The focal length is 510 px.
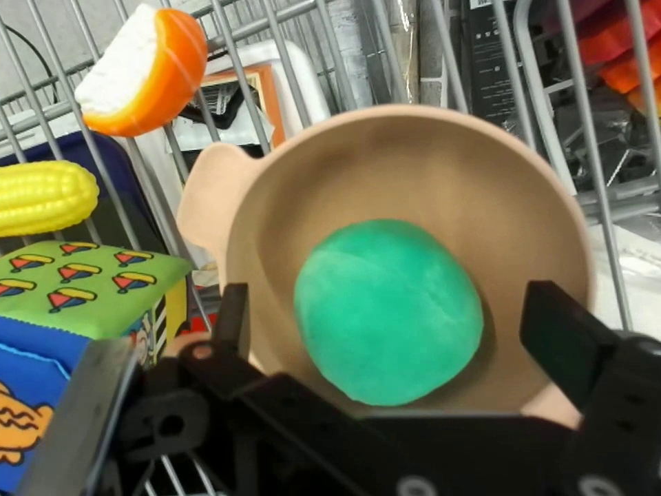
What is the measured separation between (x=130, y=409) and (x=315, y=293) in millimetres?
83

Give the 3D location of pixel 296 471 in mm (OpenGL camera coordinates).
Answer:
(-6, -36, -81)

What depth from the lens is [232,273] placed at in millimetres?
167

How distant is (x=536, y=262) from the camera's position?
0.17 m

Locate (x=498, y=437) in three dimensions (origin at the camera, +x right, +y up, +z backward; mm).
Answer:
(30, -33, -91)

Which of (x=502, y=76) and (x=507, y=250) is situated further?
(x=502, y=76)

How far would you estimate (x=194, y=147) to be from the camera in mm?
566

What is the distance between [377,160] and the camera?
6.73 inches

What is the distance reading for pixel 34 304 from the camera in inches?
6.90

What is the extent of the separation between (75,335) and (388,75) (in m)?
0.64

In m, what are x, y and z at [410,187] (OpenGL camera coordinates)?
(0.027, 0.021, -0.177)

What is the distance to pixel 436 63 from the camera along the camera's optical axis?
2.229 feet

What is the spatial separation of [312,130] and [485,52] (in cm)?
52.9

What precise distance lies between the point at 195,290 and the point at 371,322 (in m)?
0.11

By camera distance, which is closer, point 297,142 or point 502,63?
point 297,142

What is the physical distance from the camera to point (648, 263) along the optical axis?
1.988ft

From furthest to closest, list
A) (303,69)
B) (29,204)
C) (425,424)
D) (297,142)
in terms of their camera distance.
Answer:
(303,69) → (29,204) → (297,142) → (425,424)

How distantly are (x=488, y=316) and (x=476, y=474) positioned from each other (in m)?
0.10

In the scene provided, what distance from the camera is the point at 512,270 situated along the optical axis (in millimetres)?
173

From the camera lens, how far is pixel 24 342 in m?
0.17

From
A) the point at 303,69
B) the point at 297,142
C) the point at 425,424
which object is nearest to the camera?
the point at 425,424

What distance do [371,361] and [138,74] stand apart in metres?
0.13

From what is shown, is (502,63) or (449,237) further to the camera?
(502,63)
